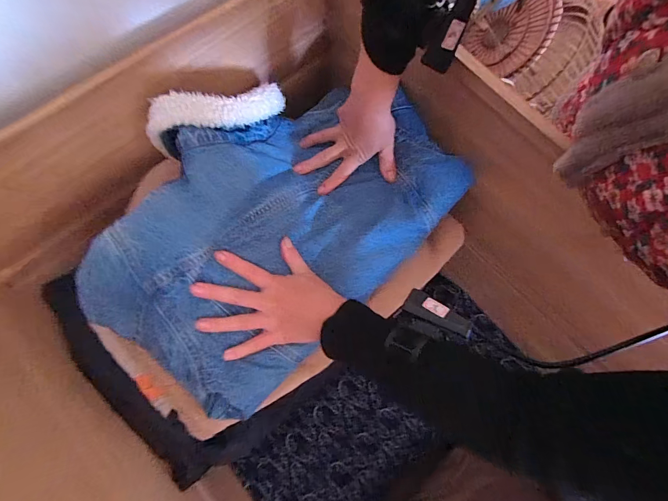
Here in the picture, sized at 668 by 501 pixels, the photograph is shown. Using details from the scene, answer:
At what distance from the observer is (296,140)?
1.724 feet

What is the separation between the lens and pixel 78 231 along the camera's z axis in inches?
19.35

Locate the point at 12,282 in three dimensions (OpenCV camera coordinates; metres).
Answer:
(-0.466, 0.046, 0.476)

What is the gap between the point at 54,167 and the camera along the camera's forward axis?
15.64 inches

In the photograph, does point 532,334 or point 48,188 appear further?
point 532,334

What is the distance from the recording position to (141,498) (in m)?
0.42

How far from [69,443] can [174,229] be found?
0.29 m

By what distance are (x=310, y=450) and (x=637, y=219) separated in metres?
0.72

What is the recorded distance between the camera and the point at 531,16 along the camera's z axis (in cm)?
65.8

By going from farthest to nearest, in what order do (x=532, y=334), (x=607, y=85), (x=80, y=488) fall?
1. (x=532, y=334)
2. (x=80, y=488)
3. (x=607, y=85)

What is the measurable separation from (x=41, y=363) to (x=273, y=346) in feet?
1.06

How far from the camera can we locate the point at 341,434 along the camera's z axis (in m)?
0.74

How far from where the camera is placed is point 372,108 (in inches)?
15.21

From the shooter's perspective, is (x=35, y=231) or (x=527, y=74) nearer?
(x=35, y=231)

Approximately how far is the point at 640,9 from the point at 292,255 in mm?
369

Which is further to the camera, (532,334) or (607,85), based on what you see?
(532,334)

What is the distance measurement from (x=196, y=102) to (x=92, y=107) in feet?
0.39

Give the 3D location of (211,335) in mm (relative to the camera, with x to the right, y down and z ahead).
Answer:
(-145, 100, 390)

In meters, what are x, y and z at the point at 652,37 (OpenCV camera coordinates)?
(0.185, -0.124, 0.190)

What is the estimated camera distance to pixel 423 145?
18.50 inches

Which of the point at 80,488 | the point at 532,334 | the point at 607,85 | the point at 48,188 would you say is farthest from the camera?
the point at 532,334

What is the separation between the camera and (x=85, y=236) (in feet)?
1.66

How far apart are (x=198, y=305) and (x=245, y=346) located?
76mm
